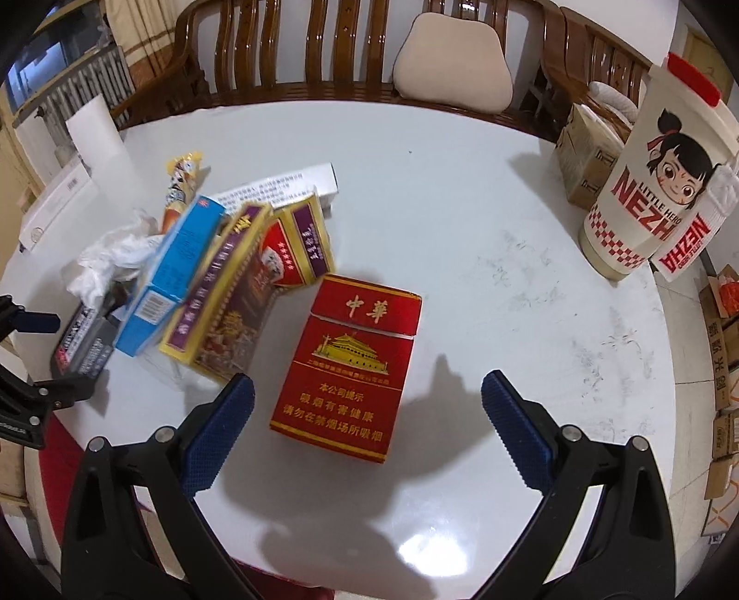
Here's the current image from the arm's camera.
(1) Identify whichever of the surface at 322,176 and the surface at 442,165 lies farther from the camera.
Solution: the surface at 442,165
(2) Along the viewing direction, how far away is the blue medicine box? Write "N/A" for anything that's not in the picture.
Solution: 3.7 inches
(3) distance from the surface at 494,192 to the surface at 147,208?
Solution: 13.8 inches
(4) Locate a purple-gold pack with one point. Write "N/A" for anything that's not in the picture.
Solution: 222,300
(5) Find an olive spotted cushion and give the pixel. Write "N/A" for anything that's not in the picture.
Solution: N/A
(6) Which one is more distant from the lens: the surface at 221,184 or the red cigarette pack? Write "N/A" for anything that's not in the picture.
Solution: the surface at 221,184
